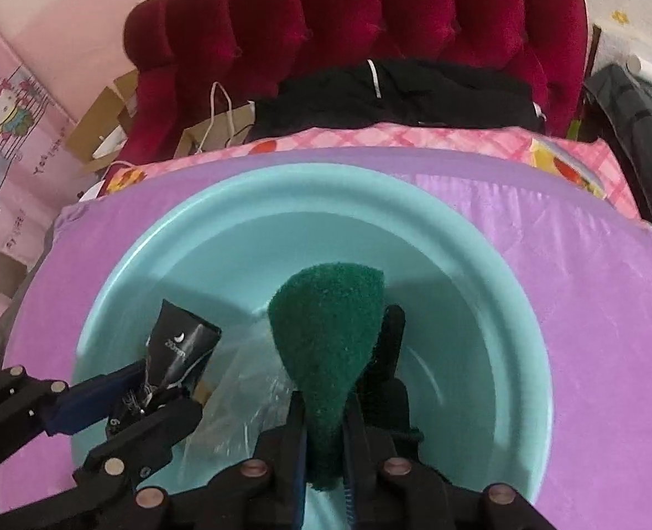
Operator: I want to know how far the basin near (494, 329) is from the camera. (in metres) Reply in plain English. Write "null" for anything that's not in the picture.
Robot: The depth is 0.146m.
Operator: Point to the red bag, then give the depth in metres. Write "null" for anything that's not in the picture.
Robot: null
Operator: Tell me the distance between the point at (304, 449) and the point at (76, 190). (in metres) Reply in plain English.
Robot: They're about 1.491m apart.
